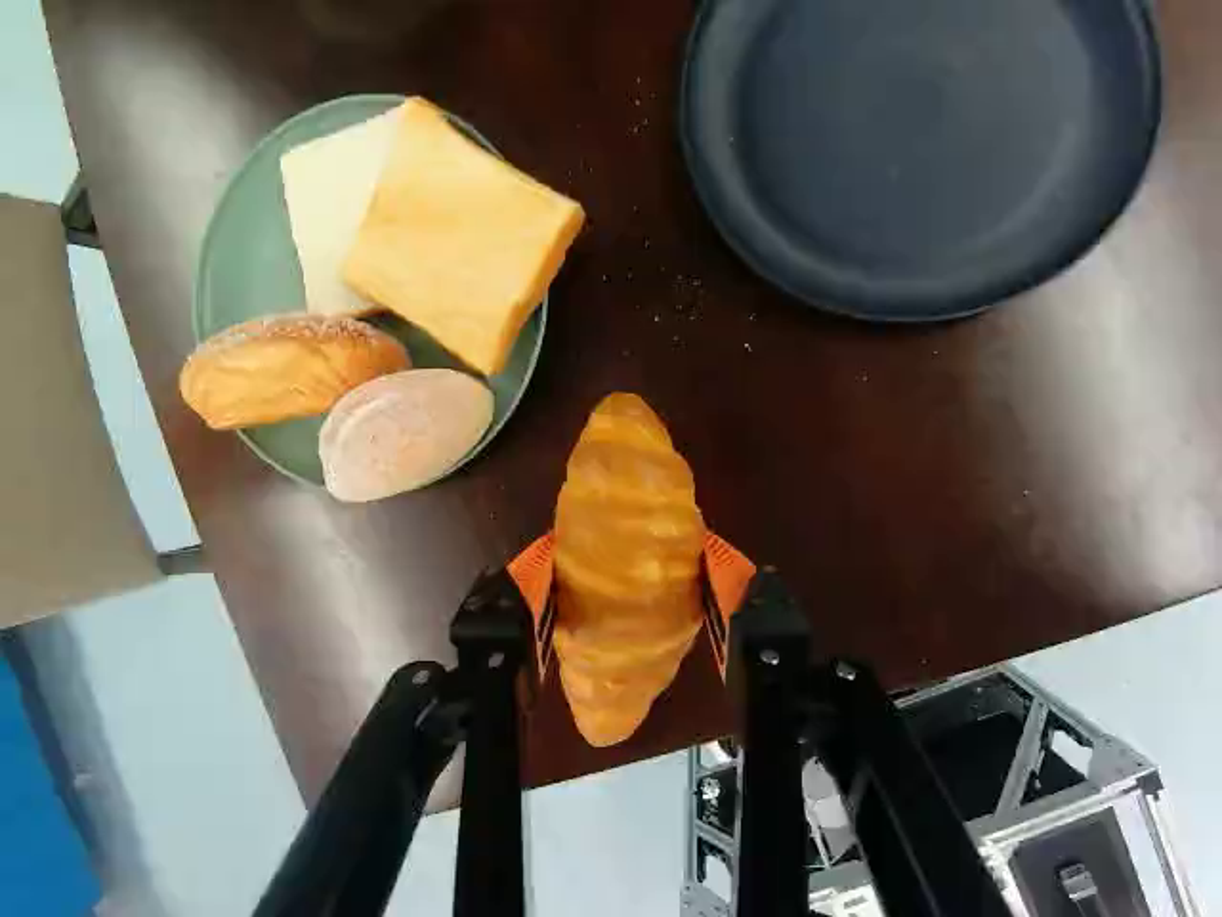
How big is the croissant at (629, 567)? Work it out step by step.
Actual size ≈ 13.5 cm
Endpoints: (629, 394), (629, 734)
Apparent size = 734 - 394 = 340 px
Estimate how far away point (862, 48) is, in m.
0.257
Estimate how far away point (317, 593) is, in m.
0.340
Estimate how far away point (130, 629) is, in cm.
127.2
